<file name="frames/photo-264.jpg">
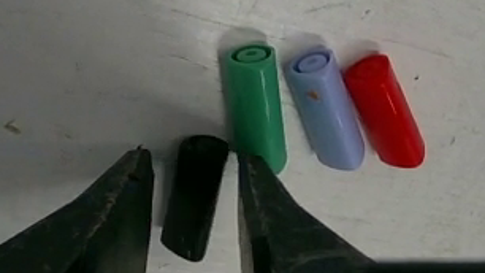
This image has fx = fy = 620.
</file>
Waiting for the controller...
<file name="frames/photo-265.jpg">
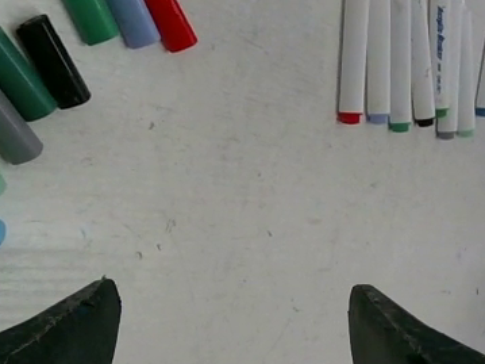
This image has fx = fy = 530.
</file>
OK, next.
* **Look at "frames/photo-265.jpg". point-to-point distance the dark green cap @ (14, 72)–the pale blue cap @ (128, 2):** 0.05 m.
